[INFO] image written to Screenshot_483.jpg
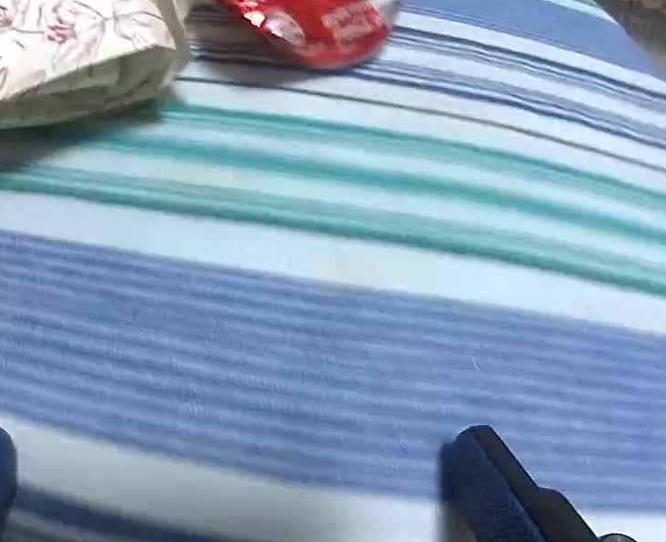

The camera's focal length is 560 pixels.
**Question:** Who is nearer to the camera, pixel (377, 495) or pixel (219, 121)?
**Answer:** pixel (377, 495)

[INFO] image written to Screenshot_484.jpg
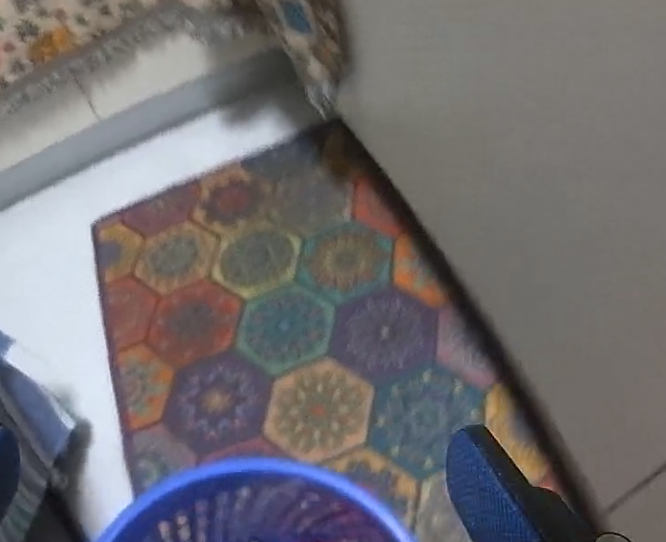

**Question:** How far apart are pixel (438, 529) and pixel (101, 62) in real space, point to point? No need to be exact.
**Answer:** 84 cm

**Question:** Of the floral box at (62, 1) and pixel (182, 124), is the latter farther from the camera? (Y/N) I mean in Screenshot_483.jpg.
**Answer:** Y

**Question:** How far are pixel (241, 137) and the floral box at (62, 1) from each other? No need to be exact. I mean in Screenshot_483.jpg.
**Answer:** 7 cm

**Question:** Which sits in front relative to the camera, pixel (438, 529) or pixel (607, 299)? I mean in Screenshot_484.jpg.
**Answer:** pixel (607, 299)

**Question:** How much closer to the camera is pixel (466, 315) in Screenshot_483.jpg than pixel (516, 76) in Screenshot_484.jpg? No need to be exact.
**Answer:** 20 cm

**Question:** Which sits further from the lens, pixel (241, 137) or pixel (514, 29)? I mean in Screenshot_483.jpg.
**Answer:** pixel (514, 29)

